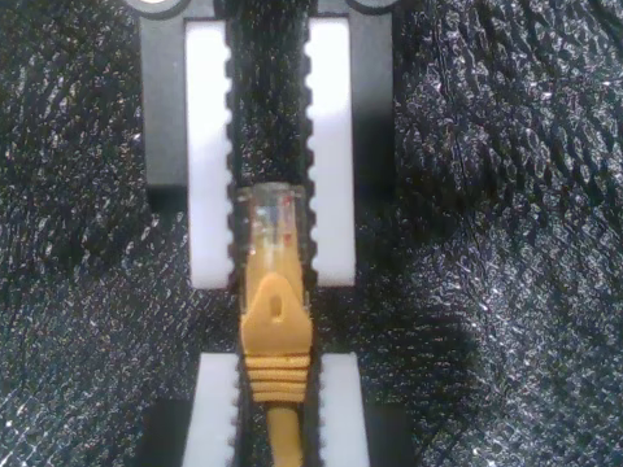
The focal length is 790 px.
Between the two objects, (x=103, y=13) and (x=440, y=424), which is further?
(x=103, y=13)

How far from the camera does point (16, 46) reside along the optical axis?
15.99 inches

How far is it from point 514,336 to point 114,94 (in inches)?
8.92

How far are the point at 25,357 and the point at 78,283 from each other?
4.4cm

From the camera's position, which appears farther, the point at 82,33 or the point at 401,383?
the point at 82,33

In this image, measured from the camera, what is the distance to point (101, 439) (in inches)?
8.36

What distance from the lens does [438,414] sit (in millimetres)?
360

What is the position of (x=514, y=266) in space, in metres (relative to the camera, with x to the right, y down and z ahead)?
(0.093, 0.015, 0.367)

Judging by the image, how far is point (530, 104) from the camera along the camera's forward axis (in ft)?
1.226

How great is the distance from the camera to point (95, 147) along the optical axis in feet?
1.296

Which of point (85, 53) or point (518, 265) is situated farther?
point (85, 53)

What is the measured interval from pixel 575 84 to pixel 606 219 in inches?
2.54

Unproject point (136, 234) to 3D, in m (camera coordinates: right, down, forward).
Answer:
(-0.086, 0.000, 0.388)

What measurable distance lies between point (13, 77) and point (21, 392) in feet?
0.525

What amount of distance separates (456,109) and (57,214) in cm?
20.3

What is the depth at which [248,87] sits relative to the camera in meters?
0.389

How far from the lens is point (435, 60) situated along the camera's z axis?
0.381m

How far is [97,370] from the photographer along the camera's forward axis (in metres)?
0.383

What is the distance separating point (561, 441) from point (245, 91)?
0.711 ft

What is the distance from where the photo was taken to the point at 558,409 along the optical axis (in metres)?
0.356

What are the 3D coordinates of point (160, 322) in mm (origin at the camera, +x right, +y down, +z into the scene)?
(-73, 43, 381)
